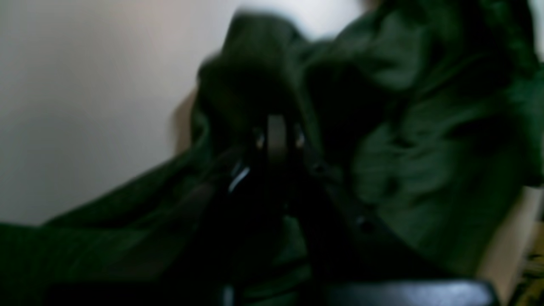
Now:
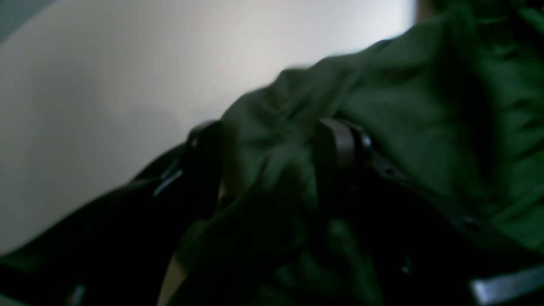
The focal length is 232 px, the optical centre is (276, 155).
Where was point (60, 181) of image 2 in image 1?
out of view
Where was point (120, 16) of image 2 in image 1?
out of view
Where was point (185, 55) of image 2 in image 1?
out of view
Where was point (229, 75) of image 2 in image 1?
out of view
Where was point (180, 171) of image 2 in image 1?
on the gripper
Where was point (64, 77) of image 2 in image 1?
out of view
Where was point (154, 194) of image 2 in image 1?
on the gripper
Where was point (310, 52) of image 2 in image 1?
out of view
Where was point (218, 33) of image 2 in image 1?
out of view
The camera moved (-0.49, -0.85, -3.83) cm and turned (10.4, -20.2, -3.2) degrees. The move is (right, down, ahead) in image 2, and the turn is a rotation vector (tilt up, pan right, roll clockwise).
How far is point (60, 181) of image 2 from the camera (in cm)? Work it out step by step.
Match in image 1: out of view, so can't triangulate
Depth by eye ≈ 16.3 cm
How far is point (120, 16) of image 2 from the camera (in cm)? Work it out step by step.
Match in image 1: out of view, so can't triangulate
Depth by eye ≈ 19.9 cm
